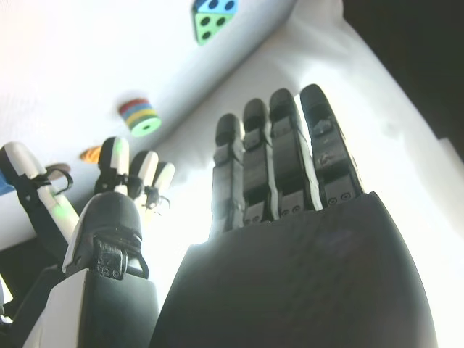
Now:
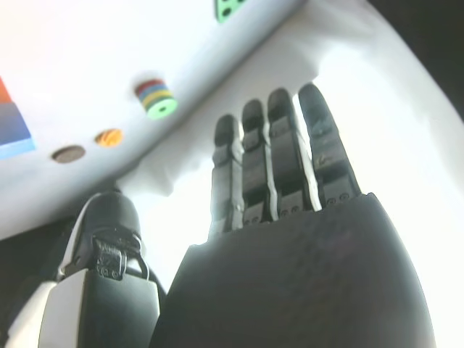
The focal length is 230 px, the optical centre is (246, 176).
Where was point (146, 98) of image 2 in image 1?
[130, 117]
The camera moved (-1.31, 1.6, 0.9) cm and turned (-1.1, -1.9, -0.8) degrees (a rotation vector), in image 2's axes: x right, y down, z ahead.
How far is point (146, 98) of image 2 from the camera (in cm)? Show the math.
In image 1: (130, 117)
Lens distortion: small
Corrected for the turn = (130, 117) rotated by (1.1, 1.9, 0.8) degrees = (140, 112)
Shift in y = 112 - 98 = 14 px
Pixels from centre = 112 - 176 = -64 px
Depth = (focal length × move down - pixels from centre × move ahead) / shift = (230 × 1.6 - (-64) × 0.9) / 14 = (368 - (-57.6)) / 14 = 425.6 / 14 = 30.4 cm
